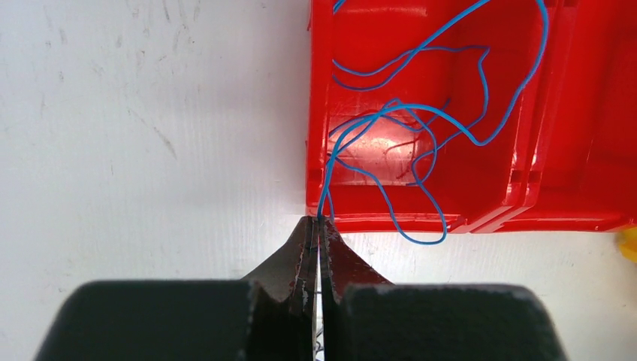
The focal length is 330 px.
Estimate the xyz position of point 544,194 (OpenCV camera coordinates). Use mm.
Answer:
(174, 8, 254)

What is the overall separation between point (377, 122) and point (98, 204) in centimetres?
22.3

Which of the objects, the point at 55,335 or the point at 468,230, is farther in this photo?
the point at 468,230

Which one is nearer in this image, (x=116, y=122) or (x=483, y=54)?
(x=483, y=54)

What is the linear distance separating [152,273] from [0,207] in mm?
121

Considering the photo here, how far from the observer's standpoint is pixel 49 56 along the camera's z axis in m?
0.220

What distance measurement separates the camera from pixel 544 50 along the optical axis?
16.3cm

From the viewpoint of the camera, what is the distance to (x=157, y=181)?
248 millimetres

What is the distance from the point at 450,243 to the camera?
28.0 centimetres

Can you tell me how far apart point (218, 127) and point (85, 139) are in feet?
0.320

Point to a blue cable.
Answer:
(432,110)

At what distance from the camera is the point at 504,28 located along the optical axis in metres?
0.180

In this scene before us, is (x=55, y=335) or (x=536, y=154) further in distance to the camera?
(x=536, y=154)

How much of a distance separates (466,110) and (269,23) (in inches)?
5.79

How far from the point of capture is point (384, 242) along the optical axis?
0.903ft

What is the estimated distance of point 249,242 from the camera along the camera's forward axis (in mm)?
267

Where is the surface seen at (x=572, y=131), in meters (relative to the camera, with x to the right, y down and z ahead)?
(0.199, -0.042, 0.257)

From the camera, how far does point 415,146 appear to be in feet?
0.818
